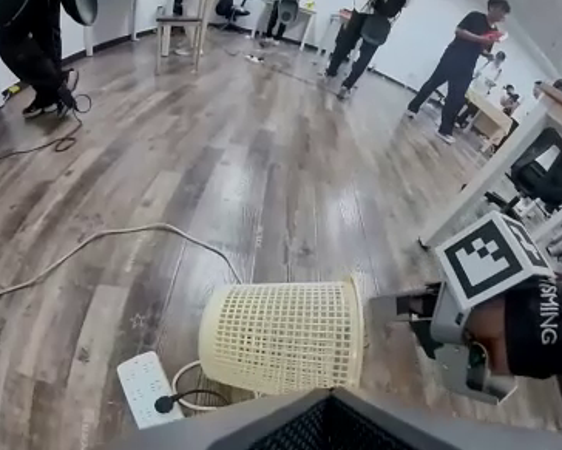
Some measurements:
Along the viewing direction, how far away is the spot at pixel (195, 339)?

491 millimetres.

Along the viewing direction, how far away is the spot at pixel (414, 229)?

956 millimetres.

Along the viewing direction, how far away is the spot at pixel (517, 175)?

1060 millimetres.

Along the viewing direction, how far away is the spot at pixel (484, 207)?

1442 millimetres.

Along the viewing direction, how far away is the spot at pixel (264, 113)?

1415 millimetres.

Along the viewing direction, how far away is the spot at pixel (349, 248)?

780 millimetres.

